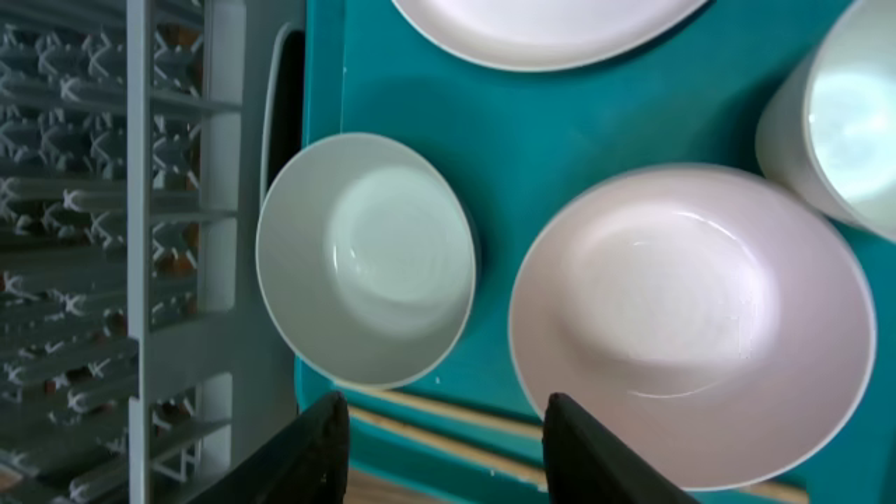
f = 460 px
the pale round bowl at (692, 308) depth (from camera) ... 20 cm
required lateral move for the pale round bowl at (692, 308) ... right
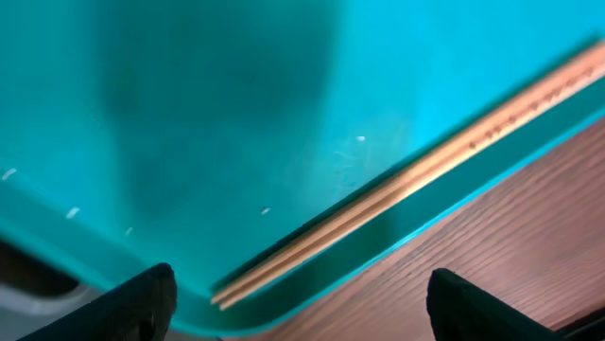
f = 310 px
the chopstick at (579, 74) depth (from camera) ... 14 cm
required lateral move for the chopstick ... right
